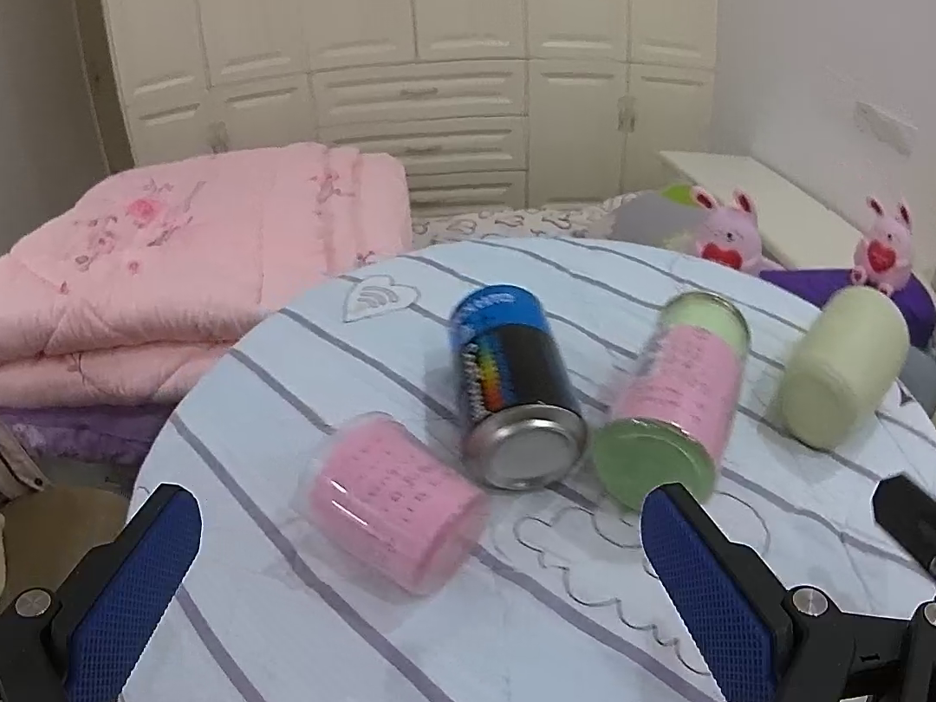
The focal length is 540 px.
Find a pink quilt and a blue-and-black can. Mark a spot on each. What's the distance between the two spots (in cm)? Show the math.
Pink quilt: pixel (127, 294), depth ≈ 78.7 cm
Blue-and-black can: pixel (517, 404), depth ≈ 24.6 cm
Gap across the image ≈ 53.3 cm
Depth gap = 78.7 - 24.6 = 54.1 cm
Distance = sqrt(gap across the image^2 + depth gap^2) = sqrt(53.3^2 + 54.1^2) = 75.9 cm
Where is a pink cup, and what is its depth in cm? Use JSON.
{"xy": [383, 497], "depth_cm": 21.3}
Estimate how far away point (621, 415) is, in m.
0.236
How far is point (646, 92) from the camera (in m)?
1.758
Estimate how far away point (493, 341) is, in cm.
28.5
